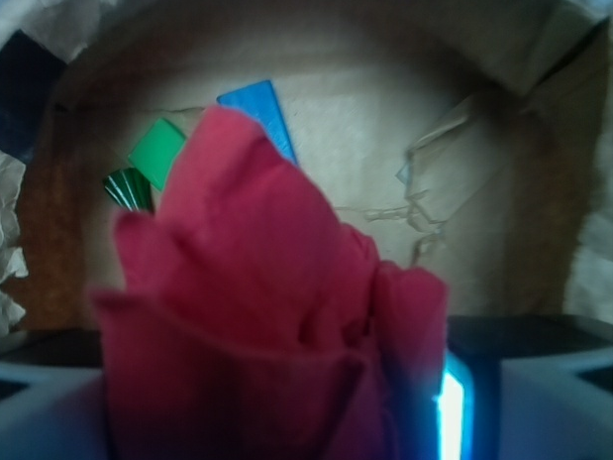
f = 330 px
Input: From where the camera stands, is point (26, 71) or point (230, 23) closer? Answer in a sentence.
Output: Checking point (26, 71) against point (230, 23), the one with less depth is point (26, 71).
Input: From where the camera stands, is point (562, 80) or point (474, 133) closer? Answer in a sentence.
Output: Checking point (562, 80) against point (474, 133), the one with less depth is point (562, 80).
Input: How far into the scene is point (516, 150), counting from the camera? No need to be exact. Answer in a sentence.
Output: Along the camera's viewing axis, point (516, 150) is 17 cm out.
Input: Estimate how far from the lens point (115, 166) is. No need to be exact. Answer in a sentence.
Output: The distance from the camera to point (115, 166) is 17 cm.
Input: distance camera point (428, 206)
No need to be exact. Answer in a sentence.
Output: The camera is separated from point (428, 206) by 18 cm.
